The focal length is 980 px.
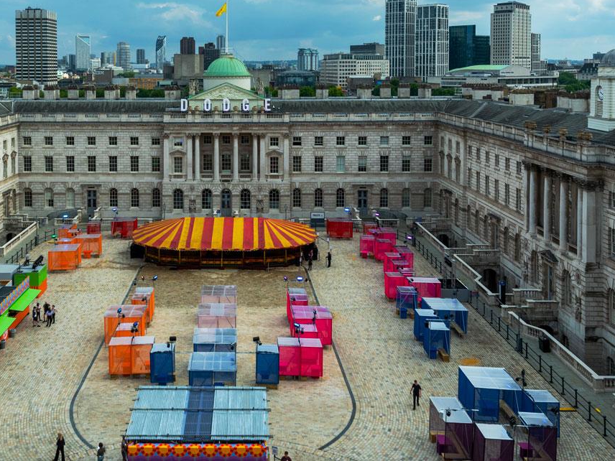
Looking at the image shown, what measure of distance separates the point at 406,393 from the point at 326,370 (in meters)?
5.25

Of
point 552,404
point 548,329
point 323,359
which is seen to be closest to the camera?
point 552,404

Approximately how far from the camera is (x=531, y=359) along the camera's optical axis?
181 feet

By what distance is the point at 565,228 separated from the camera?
6391 centimetres

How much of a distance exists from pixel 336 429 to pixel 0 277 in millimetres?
32915

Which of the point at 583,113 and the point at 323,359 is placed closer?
the point at 323,359

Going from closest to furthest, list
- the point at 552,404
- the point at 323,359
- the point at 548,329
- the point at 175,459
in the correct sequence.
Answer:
1. the point at 175,459
2. the point at 552,404
3. the point at 323,359
4. the point at 548,329

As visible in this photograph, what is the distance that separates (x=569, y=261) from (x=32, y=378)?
3379 centimetres

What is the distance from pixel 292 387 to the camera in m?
49.1

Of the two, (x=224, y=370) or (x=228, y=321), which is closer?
(x=224, y=370)

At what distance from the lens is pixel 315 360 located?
50.2m

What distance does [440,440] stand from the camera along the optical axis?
40.9 meters

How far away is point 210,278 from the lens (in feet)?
254

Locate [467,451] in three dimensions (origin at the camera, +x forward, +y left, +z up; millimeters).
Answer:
(39662, -6325, -8785)

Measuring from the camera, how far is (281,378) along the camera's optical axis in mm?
50376

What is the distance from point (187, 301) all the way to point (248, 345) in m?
13.0

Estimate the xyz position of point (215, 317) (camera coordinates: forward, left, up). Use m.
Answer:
(57.84, 5.46, -5.17)

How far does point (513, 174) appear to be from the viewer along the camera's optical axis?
78.0 m

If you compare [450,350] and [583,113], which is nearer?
[450,350]

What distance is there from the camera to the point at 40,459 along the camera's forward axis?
1541 inches

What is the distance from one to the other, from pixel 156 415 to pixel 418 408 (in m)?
14.1

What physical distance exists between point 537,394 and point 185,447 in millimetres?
16409

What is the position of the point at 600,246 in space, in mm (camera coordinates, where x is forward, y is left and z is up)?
(60402, -17463, -969)
